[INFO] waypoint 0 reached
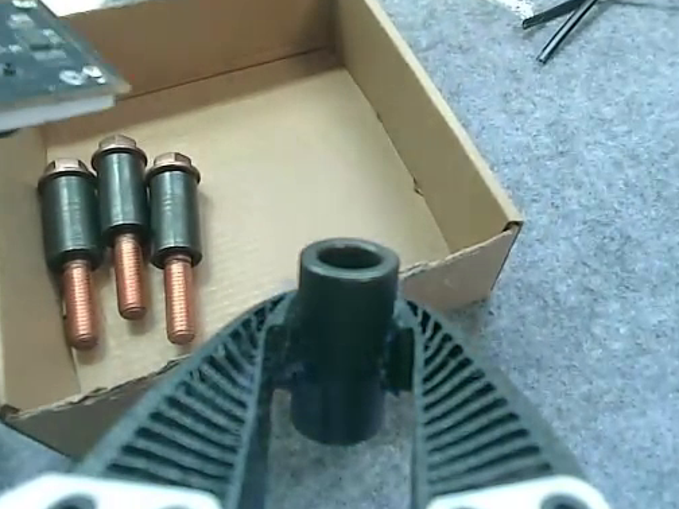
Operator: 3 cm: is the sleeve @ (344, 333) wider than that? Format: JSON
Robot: {"value": false}
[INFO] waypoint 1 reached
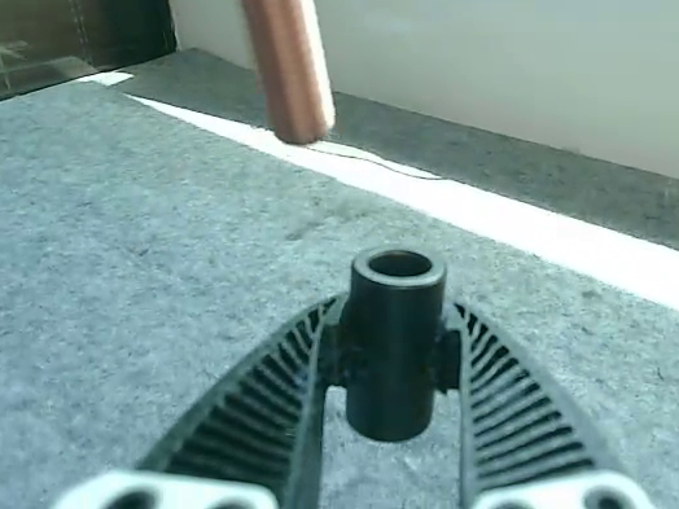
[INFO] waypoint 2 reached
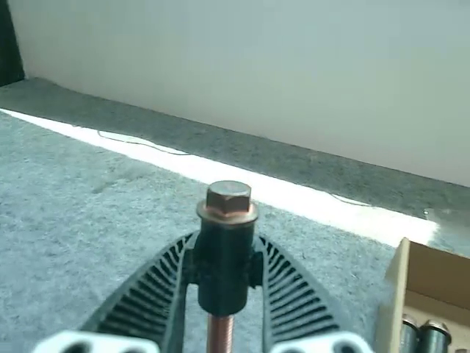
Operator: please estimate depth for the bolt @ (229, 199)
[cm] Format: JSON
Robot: {"value_cm": 10.5}
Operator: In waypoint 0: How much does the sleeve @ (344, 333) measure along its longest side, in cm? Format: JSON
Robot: {"value_cm": 4.0}
